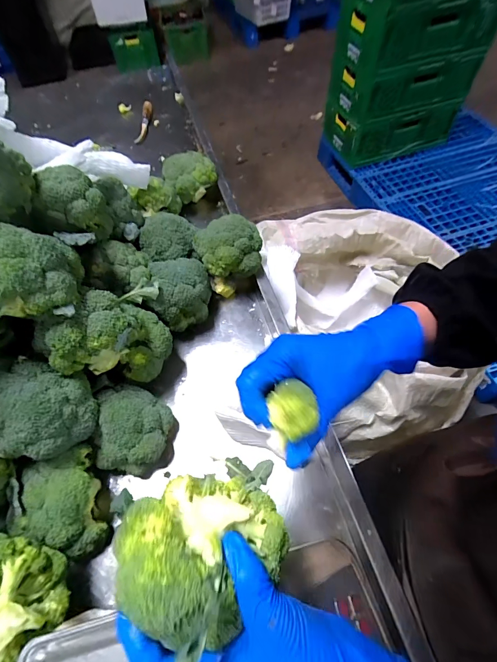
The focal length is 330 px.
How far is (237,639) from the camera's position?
0.21 m

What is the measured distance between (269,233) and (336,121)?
1.45 metres

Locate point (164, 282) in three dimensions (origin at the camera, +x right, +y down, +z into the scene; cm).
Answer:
(-13.8, -7.9, 54.1)

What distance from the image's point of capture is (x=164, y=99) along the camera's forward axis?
1.06 meters

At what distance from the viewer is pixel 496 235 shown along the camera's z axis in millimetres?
1634

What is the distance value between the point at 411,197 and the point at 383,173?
27.0 cm

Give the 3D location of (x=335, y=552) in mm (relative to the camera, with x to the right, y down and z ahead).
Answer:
(101, 258, 383)

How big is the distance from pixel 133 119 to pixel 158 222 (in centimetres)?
71.6

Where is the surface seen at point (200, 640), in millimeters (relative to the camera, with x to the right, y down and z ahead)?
(-26, 166, 176)

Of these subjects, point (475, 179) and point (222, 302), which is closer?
point (222, 302)

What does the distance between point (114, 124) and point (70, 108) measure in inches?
6.33

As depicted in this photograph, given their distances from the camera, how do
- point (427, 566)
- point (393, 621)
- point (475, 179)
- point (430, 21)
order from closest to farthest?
1. point (427, 566)
2. point (393, 621)
3. point (430, 21)
4. point (475, 179)

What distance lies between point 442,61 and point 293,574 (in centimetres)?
229.2

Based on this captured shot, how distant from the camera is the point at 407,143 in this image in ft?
6.58

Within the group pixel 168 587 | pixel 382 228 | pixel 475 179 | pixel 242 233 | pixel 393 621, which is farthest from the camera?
pixel 475 179

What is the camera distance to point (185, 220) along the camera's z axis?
24.95 inches

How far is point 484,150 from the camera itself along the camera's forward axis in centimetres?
211.2

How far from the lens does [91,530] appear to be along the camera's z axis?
0.41 m

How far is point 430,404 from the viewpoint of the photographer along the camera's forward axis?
0.63 meters

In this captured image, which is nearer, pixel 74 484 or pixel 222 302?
pixel 74 484

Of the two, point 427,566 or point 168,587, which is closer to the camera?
point 168,587

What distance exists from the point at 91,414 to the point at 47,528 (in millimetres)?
134

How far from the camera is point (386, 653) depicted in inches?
8.67
